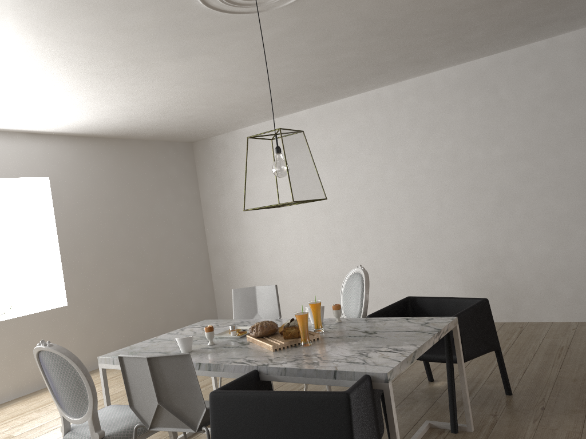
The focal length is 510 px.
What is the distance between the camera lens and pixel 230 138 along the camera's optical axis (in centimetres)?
622

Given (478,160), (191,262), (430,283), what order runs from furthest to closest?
(191,262)
(430,283)
(478,160)

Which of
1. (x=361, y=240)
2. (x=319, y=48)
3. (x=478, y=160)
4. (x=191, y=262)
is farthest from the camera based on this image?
(x=191, y=262)

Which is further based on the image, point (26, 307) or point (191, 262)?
point (191, 262)

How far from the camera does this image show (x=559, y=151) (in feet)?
13.9

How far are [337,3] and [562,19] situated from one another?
1981mm

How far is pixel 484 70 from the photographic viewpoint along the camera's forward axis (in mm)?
4504

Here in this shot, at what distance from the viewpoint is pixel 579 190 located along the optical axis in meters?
4.17

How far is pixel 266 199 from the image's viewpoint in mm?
5983

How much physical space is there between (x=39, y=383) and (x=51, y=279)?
3.28 feet

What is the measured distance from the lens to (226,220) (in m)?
6.36

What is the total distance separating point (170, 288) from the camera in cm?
599

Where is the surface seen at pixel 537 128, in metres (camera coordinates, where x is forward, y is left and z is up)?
(4.30, -2.08, 0.77)

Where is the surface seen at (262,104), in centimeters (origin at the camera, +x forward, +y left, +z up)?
(506, 31, 114)

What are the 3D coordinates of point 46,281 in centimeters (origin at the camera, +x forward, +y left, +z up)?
(520, 253, -64)

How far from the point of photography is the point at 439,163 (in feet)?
15.7

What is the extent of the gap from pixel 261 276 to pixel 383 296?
5.20 feet

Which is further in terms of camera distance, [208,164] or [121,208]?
[208,164]

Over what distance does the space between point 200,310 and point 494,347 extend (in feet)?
13.7

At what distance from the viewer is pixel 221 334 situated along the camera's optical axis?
2961 millimetres

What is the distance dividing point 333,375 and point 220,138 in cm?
474

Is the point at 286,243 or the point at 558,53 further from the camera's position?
the point at 286,243

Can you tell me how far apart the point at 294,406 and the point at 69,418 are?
116cm
